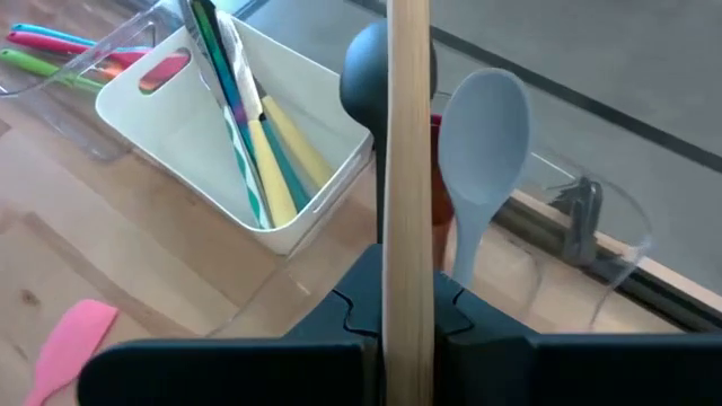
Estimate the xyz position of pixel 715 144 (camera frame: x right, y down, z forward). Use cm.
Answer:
(130.1, -20.0, 132.5)

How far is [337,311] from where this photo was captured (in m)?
0.07

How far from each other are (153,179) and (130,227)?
0.05 meters

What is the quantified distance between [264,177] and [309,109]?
0.263 ft

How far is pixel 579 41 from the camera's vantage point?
1.55 m

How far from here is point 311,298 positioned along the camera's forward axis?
11.71 inches

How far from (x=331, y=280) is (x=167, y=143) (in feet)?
0.64

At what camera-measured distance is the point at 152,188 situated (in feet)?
1.12

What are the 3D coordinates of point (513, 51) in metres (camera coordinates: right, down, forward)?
(0.649, -0.622, 1.528)

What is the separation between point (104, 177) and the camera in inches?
13.60

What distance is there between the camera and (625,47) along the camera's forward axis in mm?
1536

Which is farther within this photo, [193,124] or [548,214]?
[193,124]

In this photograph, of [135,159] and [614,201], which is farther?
[135,159]

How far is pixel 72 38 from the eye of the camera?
1.353ft

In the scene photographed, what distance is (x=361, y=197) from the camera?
1.104ft

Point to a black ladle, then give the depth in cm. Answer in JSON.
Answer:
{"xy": [367, 78], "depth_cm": 25.7}

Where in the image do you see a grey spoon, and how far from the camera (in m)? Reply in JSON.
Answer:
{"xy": [485, 124], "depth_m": 0.229}

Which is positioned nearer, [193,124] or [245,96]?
[245,96]

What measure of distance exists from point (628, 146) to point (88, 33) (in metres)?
1.60
